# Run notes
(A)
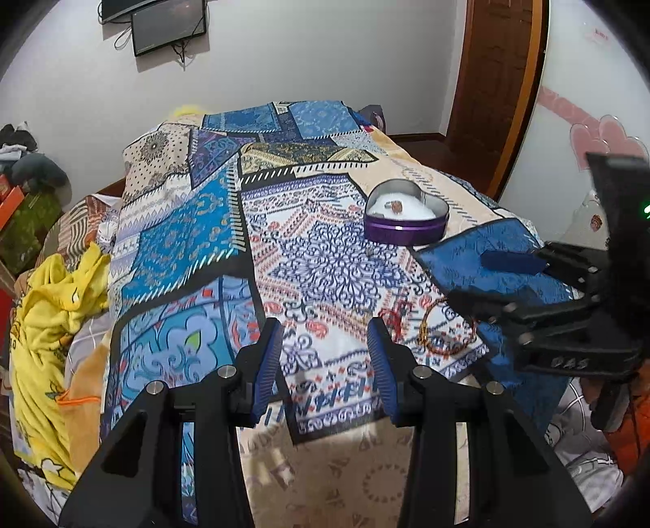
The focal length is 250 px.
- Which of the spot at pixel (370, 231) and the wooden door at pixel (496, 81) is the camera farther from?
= wooden door at pixel (496, 81)
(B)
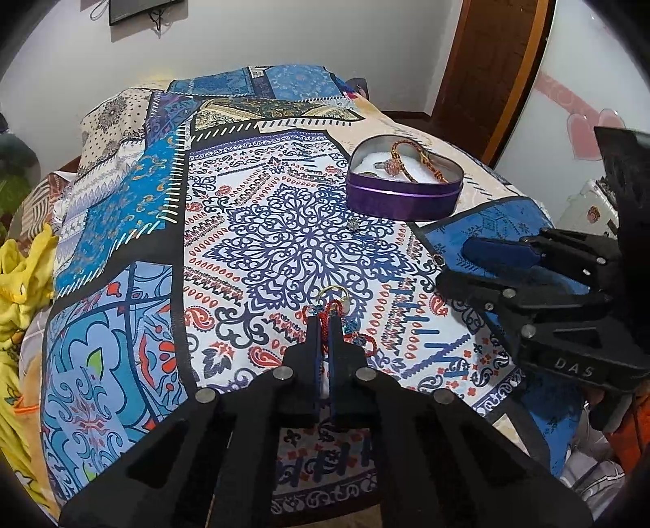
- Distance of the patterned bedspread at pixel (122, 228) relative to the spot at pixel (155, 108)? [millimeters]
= 415
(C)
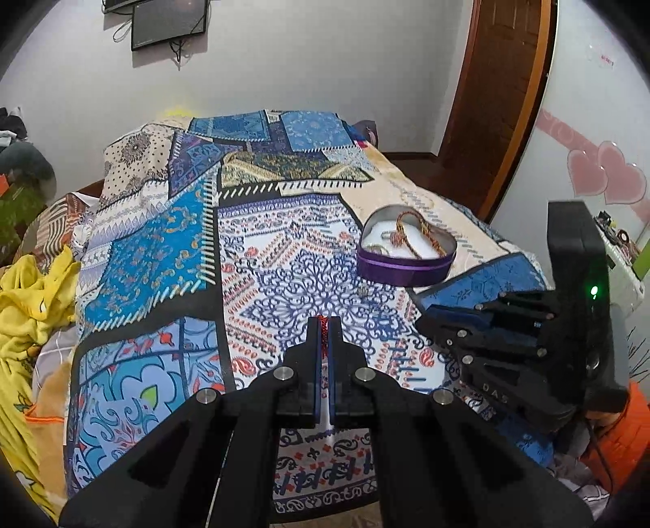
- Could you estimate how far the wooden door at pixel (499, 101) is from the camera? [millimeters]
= 1202
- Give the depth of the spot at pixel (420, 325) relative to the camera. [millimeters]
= 189
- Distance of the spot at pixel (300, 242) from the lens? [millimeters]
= 271
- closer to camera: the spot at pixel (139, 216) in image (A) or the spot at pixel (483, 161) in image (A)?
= spot at pixel (139, 216) in image (A)
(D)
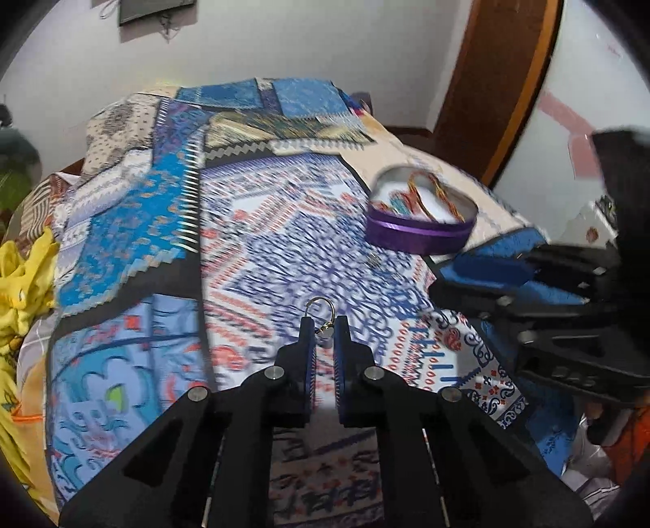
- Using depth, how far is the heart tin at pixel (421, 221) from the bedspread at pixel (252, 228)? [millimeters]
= 134
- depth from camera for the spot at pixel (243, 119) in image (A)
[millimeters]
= 711
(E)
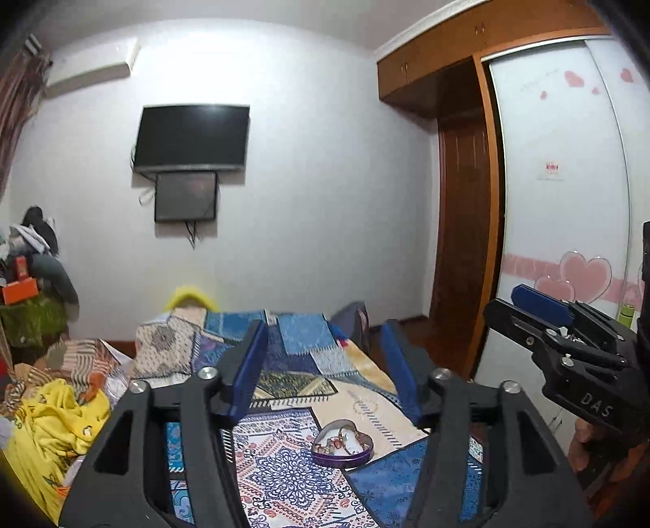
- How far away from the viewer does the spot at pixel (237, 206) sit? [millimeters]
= 1475
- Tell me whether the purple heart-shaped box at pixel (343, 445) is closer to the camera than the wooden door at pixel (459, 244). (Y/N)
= Y
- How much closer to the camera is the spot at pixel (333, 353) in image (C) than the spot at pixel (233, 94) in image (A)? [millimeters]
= 1022
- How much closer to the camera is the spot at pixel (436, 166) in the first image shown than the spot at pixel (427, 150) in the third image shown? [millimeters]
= 372
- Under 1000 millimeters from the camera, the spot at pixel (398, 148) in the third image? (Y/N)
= N
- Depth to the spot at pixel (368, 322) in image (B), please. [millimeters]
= 134
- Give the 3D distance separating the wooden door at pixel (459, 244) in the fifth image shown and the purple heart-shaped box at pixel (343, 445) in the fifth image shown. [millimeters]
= 2018
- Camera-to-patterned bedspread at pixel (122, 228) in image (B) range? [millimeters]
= 142
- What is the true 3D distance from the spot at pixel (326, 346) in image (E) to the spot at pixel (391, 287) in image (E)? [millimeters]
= 1371
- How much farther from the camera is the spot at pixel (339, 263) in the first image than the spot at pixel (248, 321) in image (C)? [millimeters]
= 71
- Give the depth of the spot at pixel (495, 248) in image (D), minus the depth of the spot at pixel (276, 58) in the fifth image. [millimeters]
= -1172
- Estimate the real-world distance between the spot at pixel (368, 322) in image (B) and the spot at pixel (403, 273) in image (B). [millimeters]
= 42
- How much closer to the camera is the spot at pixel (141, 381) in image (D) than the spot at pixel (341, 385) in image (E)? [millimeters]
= 460
